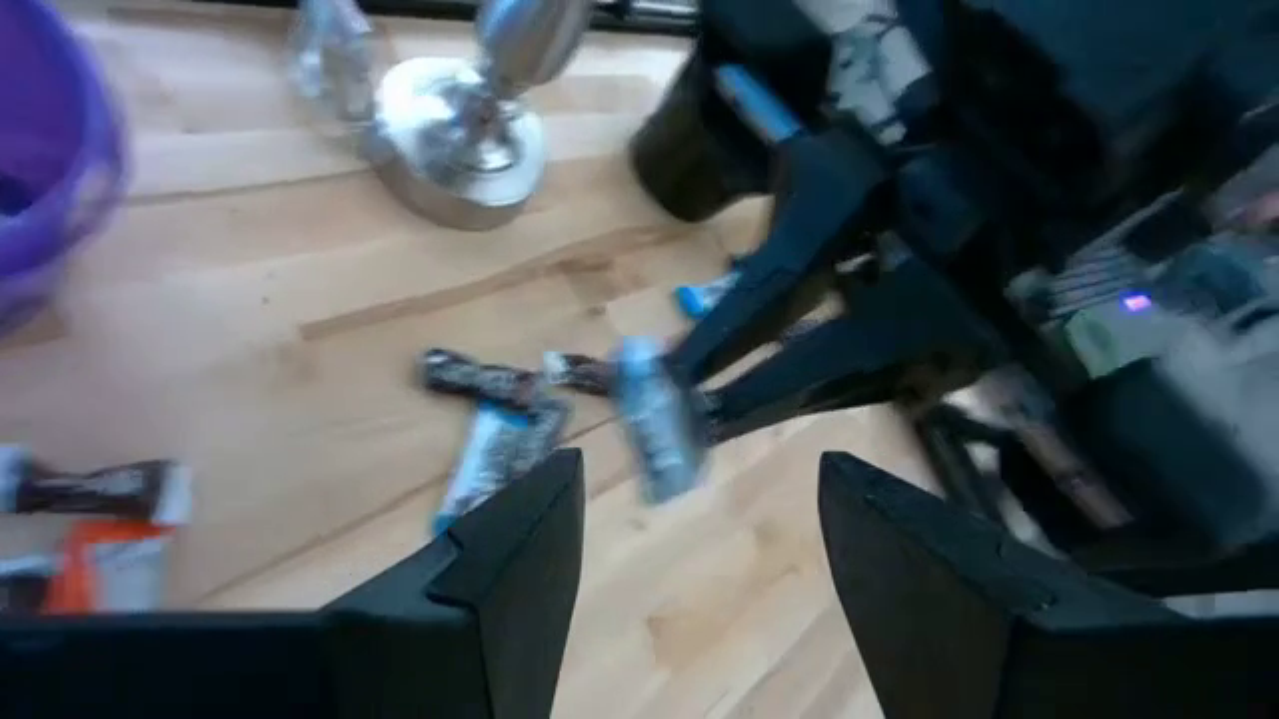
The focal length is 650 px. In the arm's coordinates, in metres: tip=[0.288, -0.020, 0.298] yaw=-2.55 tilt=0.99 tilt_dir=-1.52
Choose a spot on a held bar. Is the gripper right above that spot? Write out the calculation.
Held bar: pixel (660, 432)
Spot straight below the gripper: (291, 609)
Error right in the picture: about -0.002 m
Error up in the picture: about 0.010 m
Picture right, in the arm's axes = (cos(yaw), sin(yaw)) = (cos(-2.55), sin(-2.55)) = (-0.830, -0.558)
Picture up, in the arm's axes = (-sin(yaw), cos(yaw)) = (0.558, -0.830)
Move = error right * picture right + error up * picture up = -0.002 * (-0.830, -0.558) + 0.010 * (0.558, -0.830) = (0.007, -0.007) m
Goal = tip + move = (0.288, -0.020) + (0.007, -0.007) = (0.295, -0.027) m
Distance to move = sqrt(0.007^2 + (-0.007)^2) = 0.010 m
Lined up (within 0.02 m)? 0.010 < 0.02, so yes
